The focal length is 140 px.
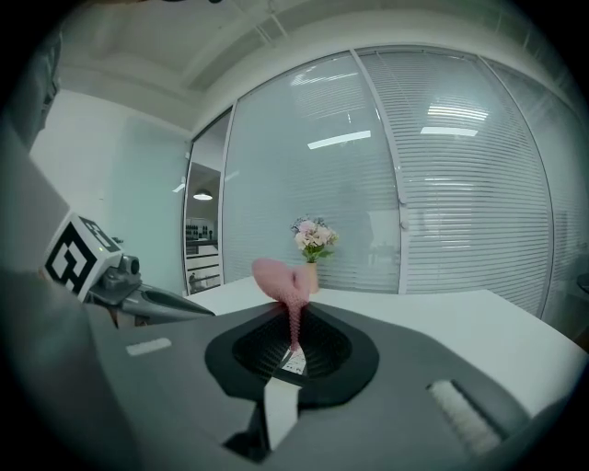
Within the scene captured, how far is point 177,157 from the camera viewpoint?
4.210 feet

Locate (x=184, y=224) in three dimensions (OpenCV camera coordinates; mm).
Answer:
(-1360, -106, 1414)

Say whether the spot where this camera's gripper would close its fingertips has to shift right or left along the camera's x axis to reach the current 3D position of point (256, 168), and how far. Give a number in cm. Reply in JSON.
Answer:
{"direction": "left", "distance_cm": 24.8}

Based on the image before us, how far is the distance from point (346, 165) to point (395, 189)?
0.23 m

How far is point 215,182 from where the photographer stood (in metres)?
1.80

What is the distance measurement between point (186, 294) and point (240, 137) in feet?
5.90

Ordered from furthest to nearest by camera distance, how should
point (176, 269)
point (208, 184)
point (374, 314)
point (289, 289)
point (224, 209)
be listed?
point (208, 184), point (176, 269), point (224, 209), point (374, 314), point (289, 289)

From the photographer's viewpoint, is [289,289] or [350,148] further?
[350,148]

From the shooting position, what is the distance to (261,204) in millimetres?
784

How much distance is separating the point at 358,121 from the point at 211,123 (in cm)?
166.1

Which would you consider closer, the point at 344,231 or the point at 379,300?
the point at 379,300

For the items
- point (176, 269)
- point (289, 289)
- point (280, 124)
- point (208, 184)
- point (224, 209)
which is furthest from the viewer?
point (208, 184)

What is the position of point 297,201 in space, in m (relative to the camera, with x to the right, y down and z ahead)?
(0.005, -0.154, 0.680)

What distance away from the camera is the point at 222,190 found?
3.172 feet

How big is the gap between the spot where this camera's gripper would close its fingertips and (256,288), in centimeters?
55.3

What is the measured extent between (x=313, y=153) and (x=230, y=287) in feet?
2.51

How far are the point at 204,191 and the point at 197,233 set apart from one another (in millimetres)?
677

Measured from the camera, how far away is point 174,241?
1.30 meters

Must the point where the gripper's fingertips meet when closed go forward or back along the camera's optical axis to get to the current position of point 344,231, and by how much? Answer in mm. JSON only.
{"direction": "forward", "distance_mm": 471}

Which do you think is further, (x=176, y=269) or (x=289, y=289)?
(x=176, y=269)

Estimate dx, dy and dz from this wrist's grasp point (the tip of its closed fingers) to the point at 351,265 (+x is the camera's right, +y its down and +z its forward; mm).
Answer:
(239, 87, 456)

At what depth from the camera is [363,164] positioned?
0.54 m

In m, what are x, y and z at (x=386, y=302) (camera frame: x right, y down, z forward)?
(0.315, 0.245, 0.410)

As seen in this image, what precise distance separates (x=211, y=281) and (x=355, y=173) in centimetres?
231.6

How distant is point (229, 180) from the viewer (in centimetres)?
93.2

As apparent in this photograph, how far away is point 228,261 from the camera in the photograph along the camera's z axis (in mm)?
920

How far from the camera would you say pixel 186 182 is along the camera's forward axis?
1415mm
